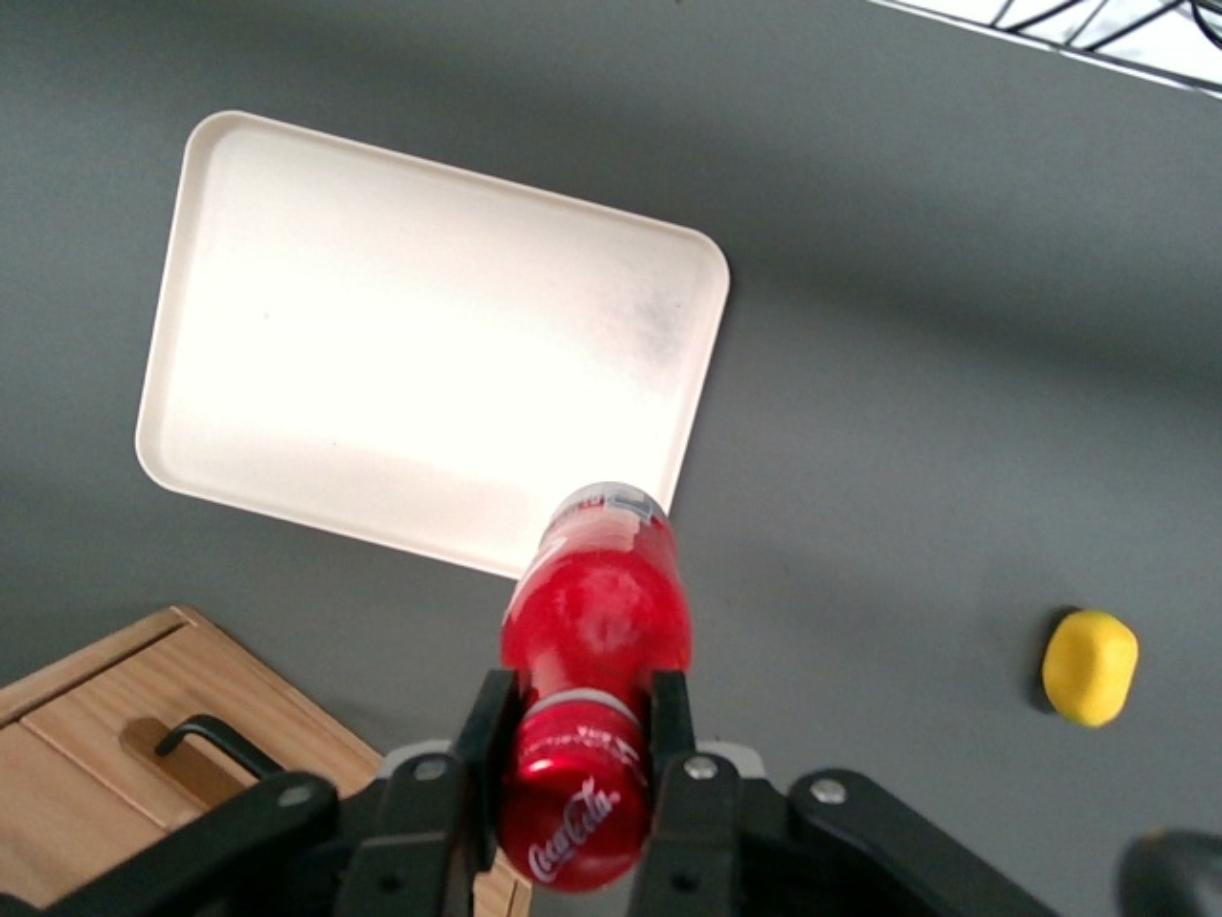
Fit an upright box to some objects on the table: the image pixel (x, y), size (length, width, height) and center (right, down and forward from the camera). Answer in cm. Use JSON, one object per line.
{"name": "yellow lemon", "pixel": [1091, 658], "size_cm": [7.7, 4.1, 4.8], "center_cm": [33.9, 14.6, 51.9]}

